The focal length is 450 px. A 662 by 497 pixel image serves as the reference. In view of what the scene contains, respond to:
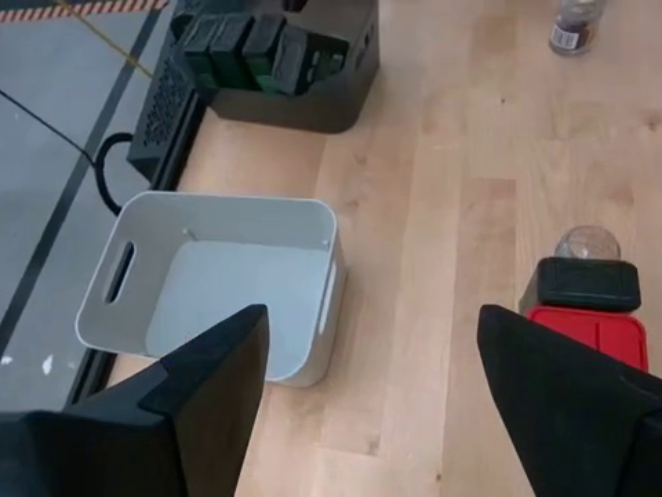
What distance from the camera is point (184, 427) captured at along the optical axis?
0.060 meters

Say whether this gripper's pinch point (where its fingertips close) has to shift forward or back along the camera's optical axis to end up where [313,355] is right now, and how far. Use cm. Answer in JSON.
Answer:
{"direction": "forward", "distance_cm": 20.1}

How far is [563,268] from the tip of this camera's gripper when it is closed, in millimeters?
218

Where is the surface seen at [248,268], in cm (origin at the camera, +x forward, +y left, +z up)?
(42.2, 7.7, -1.9)

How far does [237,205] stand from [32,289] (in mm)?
1586

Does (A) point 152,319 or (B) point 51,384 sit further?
(B) point 51,384

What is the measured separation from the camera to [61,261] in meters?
1.619

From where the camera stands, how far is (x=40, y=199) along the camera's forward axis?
178.7cm

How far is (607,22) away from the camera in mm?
457

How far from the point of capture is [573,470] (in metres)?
0.072

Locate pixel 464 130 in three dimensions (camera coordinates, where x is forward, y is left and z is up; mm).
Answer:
(439, -131, 116)

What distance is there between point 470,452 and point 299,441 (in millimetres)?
128

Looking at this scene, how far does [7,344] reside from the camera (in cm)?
150.9

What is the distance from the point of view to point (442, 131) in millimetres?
444

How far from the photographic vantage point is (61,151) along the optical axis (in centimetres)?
188.8

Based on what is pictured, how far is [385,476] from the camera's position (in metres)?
0.322

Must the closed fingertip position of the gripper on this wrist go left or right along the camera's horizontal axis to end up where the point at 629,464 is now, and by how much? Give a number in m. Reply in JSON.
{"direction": "right", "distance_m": 0.030}

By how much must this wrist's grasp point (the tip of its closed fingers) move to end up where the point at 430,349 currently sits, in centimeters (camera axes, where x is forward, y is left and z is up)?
(24.6, -6.9, -6.1)

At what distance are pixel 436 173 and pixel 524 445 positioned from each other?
36.0 cm

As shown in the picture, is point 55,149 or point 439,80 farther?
point 55,149

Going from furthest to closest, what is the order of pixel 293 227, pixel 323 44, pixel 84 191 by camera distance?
1. pixel 84 191
2. pixel 323 44
3. pixel 293 227

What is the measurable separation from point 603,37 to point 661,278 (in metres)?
0.262

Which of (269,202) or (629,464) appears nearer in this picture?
(629,464)

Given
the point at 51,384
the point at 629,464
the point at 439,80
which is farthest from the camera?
the point at 51,384

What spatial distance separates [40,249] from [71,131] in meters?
0.577

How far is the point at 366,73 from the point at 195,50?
6.91 inches

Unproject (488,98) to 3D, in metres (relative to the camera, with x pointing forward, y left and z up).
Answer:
(0.448, -0.159, 0.151)
